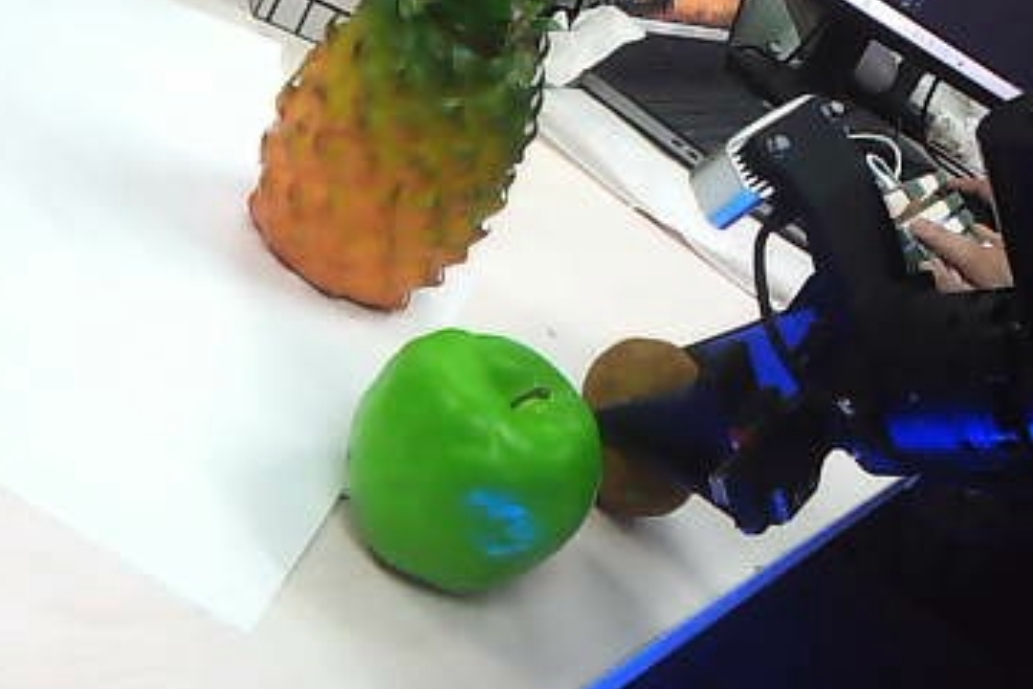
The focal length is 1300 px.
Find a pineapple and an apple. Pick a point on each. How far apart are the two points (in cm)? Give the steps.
Pineapple: pixel (408, 113), depth ≈ 49.7 cm
Apple: pixel (472, 443), depth ≈ 38.2 cm
Difference across the image ≈ 11.7 cm
Depth difference = 49.7 - 38.2 = 11.5 cm
Distance = √(difference across the image² + depth difference²) = √(11.7² + 11.5²) = 16.4 cm
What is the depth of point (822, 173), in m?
0.42
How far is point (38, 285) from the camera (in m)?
0.44
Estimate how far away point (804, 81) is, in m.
1.64
